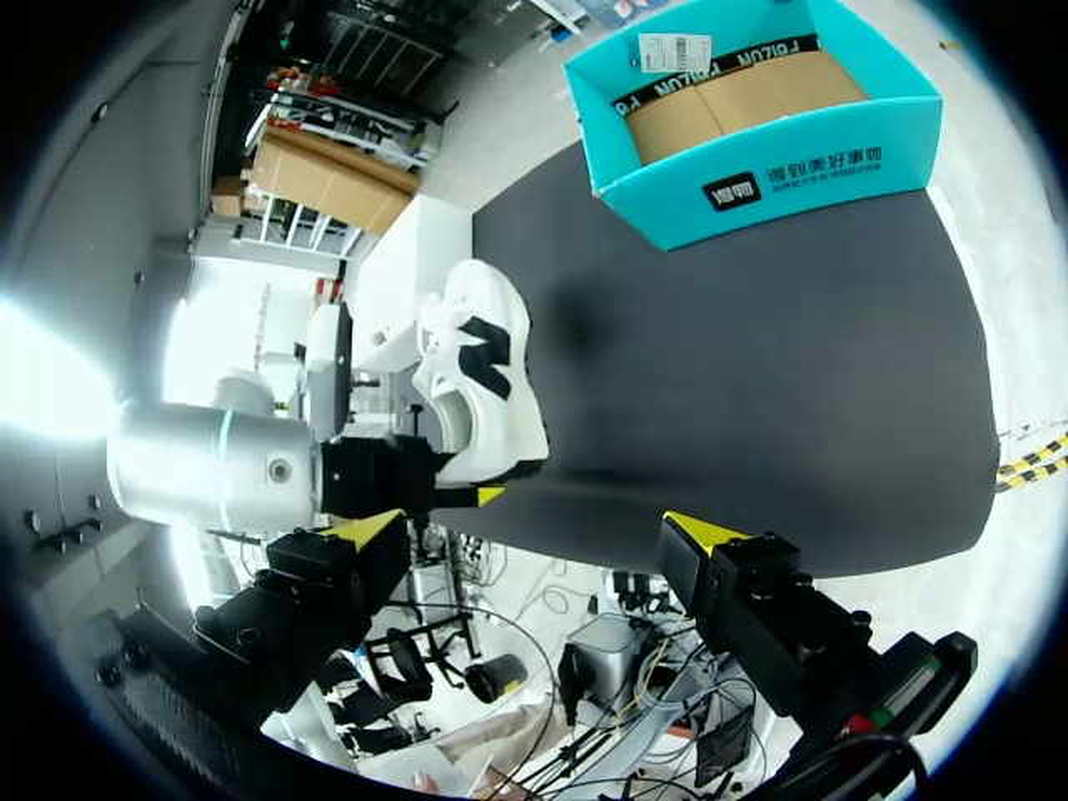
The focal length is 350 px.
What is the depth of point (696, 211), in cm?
31.7
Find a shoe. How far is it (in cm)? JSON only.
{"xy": [476, 391], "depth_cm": 35.7}
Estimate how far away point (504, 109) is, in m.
2.099
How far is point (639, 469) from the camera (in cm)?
42.8
